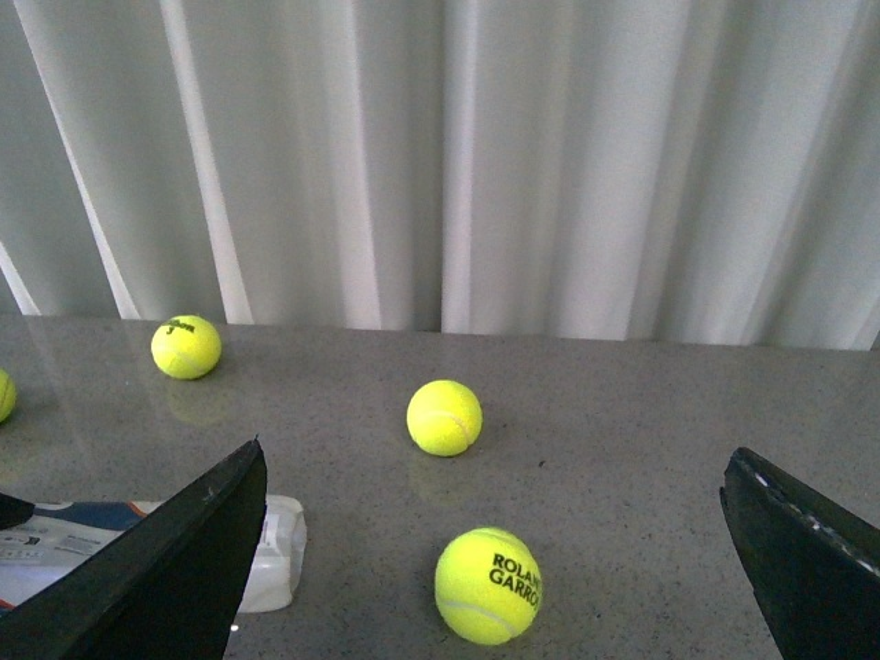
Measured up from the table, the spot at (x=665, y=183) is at 194 millimeters.
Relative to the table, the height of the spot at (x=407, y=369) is 0 millimeters.
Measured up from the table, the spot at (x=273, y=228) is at 132 millimeters.
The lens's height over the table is 341 millimeters.
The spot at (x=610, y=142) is 239 millimeters above the table.
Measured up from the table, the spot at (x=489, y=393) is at 0 millimeters.
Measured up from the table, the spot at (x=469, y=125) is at 256 millimeters.
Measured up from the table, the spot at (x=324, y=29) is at 342 millimeters.
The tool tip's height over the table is 272 millimeters.
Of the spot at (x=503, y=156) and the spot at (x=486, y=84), the spot at (x=486, y=84) is higher.
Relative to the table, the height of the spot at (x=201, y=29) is 342 millimeters.
